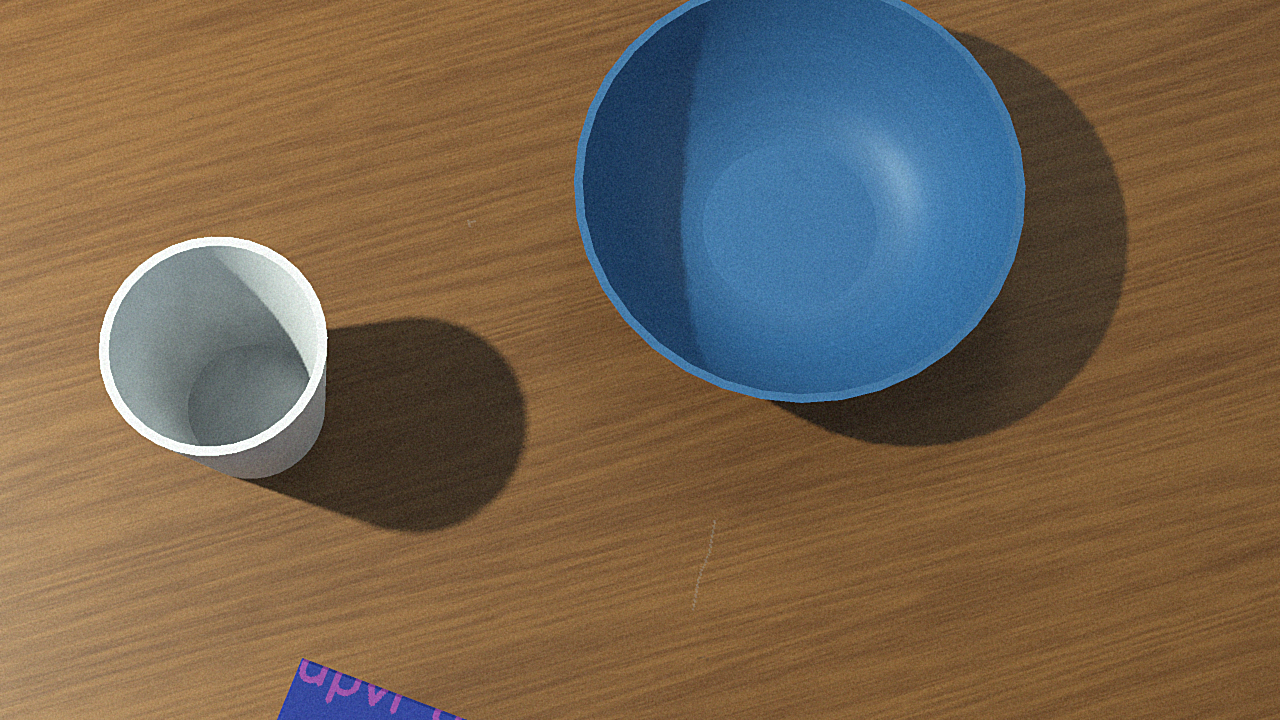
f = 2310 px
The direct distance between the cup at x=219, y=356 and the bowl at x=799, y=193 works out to 21.8 cm.
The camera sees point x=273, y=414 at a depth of 82.4 cm.
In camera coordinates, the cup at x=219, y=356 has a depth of 83.0 cm.
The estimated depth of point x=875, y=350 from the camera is 81.7 cm.
